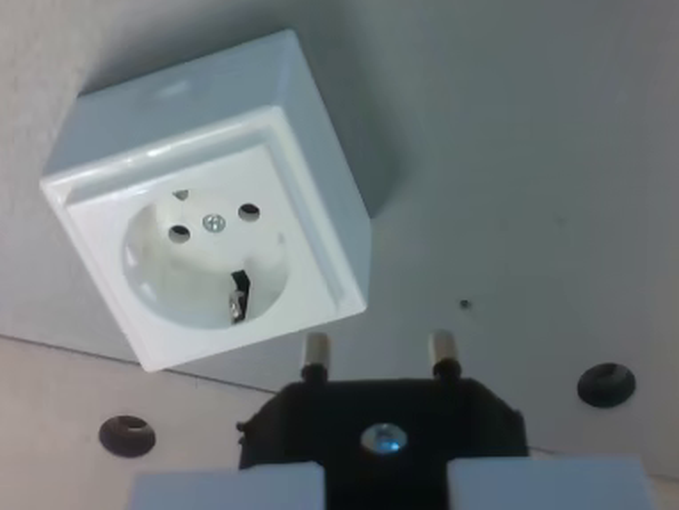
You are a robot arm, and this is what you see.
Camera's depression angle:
58°
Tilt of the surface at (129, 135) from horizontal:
88°
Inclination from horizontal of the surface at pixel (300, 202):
32°
